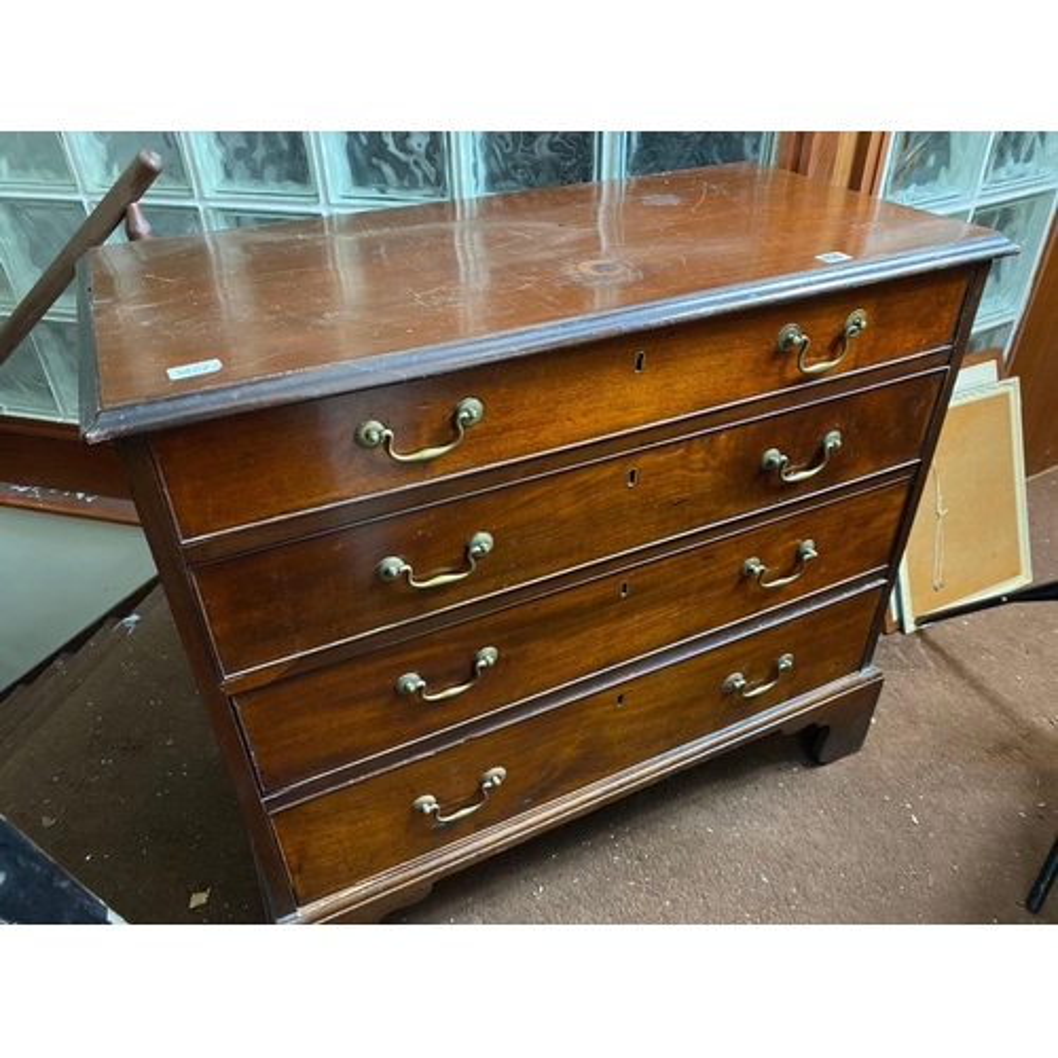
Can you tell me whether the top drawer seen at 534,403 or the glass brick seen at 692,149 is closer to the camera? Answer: top drawer
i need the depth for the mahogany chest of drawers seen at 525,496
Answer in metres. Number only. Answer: 1.13
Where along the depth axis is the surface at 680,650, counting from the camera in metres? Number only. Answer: 1.36
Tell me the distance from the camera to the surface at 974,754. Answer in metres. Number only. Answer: 1.65
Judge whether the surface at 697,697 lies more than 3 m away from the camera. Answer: Nope
